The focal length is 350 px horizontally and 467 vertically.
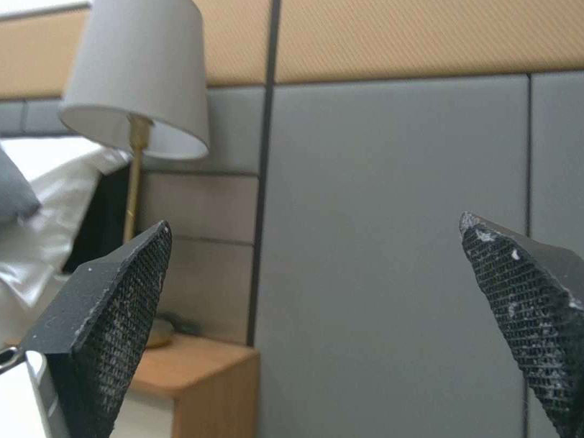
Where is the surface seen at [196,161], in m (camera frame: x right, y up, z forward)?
(-0.254, 0.114, 0.927)

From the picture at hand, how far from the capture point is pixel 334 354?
78.9 cm

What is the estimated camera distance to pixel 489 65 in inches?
27.40

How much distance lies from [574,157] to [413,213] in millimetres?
297

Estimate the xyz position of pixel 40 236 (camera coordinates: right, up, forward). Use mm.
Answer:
(-567, -30, 773)

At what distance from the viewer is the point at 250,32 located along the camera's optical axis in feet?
2.84

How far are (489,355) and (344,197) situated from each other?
383 millimetres

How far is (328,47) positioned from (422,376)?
573 mm

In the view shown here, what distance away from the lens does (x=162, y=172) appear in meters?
0.95

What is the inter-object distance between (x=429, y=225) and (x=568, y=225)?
9.95 inches

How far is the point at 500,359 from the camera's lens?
0.70 meters

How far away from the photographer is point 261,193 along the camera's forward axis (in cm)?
86.2

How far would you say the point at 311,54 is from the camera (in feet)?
2.63

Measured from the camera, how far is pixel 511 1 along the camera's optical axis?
0.67 metres

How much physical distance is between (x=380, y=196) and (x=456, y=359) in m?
0.30

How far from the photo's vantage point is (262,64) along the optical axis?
0.85m

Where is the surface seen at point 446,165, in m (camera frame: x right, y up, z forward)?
(0.322, 0.083, 0.734)

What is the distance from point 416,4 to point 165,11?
527 mm
